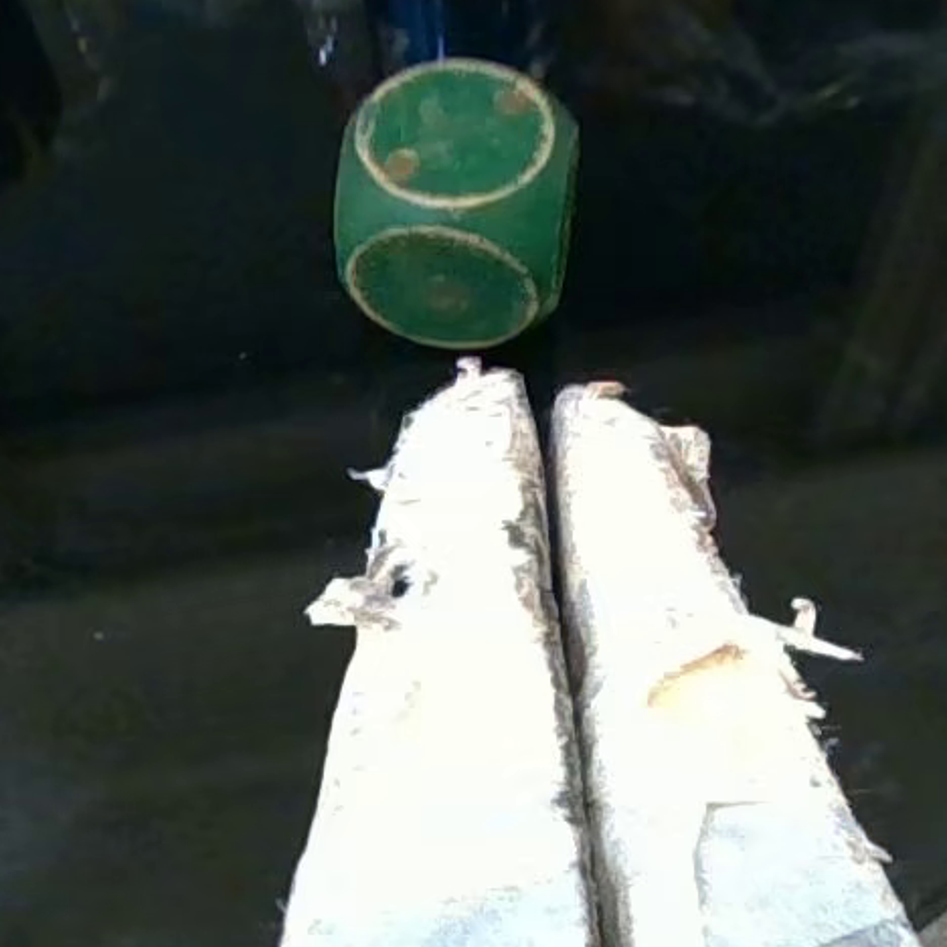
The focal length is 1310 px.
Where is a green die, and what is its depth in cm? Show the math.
Position in the image: (452, 207)
Edge pixels: (438, 345), (468, 61)
Size in the image = sqrt((468 - 438)**2 + (345 - 61)**2) = 286 px
Physical size ~ 6.5 cm
Depth = focal length * physical size / size in the image = 1310 * 6.5 / 286 = 29.8 cm
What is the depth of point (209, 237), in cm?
34.9
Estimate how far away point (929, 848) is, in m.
0.258
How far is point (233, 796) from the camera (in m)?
0.274
